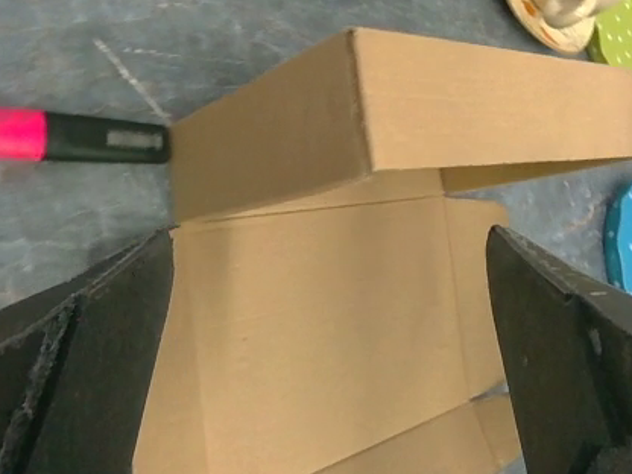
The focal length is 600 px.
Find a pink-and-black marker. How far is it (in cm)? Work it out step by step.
Position in the image: (34, 135)
Endpoints: (69, 159), (72, 115)
Span in the image = √((72 − 69)² + (159 − 115)²) = 44 px
Physical span ≈ 2.4 cm
Depth = focal length × physical span / span in the image = 600 × 2.4 / 44 = 32.7 cm
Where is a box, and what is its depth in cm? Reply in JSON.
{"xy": [328, 368], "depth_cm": 42.9}
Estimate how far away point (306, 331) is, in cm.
42.1
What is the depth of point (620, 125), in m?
0.382
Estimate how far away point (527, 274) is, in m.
0.116
